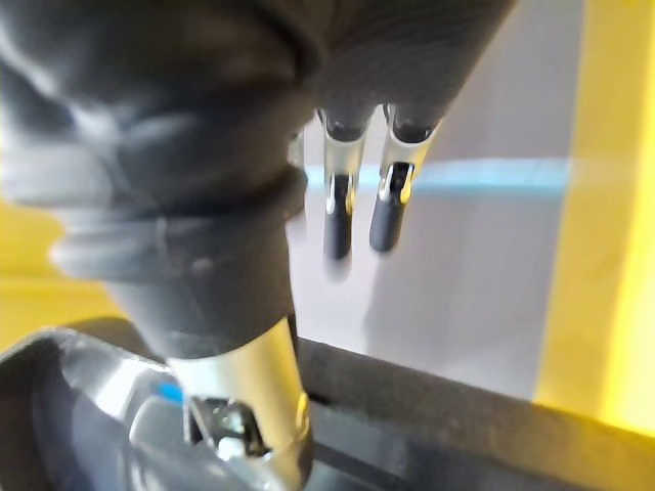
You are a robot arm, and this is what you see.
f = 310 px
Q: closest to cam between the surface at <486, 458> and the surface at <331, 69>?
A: The surface at <331, 69>.
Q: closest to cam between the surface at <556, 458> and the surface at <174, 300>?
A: The surface at <174, 300>.
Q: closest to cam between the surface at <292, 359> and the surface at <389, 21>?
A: The surface at <389, 21>.
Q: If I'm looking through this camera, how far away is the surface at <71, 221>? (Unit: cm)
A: Around 6.6 centimeters.
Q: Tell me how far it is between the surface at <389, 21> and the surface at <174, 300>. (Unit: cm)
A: Around 7.8 centimeters.
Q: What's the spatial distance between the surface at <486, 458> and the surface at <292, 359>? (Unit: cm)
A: Around 8.1 centimeters.
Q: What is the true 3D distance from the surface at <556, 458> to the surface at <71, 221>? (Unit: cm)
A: Around 15.6 centimeters.
